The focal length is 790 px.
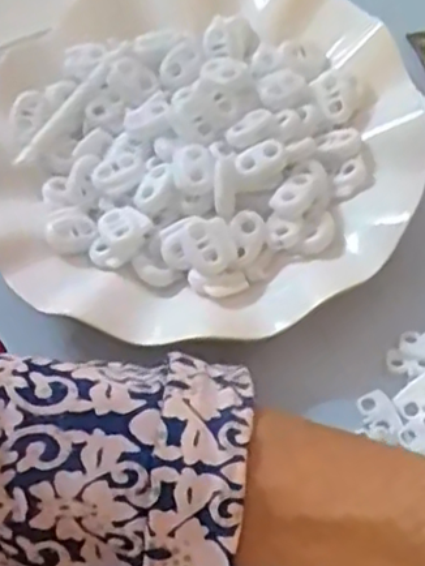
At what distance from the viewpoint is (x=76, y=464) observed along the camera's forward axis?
233mm

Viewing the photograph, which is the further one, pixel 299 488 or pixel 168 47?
pixel 168 47

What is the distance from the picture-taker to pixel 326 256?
1.012 feet

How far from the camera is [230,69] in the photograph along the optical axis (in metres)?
0.346

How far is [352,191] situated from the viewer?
12.78 inches

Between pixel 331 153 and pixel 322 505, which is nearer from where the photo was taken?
pixel 322 505

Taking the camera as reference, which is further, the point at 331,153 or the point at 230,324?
the point at 331,153

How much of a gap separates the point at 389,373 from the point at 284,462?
8.3 cm

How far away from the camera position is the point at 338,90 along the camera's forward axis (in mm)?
341

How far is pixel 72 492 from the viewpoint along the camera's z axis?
0.232 m

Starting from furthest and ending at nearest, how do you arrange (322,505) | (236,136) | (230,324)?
(236,136), (230,324), (322,505)

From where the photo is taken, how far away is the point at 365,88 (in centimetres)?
34.4

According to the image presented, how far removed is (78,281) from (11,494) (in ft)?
0.327

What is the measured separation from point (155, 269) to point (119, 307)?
0.070 feet

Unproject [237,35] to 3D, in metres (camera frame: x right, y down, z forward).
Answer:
(0.012, -0.109, 0.366)

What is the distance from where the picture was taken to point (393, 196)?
0.317 metres

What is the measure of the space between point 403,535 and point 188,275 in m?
0.135

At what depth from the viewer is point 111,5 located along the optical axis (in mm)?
375

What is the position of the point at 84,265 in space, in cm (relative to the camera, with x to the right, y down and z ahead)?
(-5.1, -0.7, 31.9)

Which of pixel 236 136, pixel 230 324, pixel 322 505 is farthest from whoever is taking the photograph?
pixel 236 136

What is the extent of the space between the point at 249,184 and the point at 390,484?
0.462 feet

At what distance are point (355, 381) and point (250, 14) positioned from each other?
179mm

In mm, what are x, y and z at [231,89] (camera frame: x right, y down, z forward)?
(8, -80, 338)
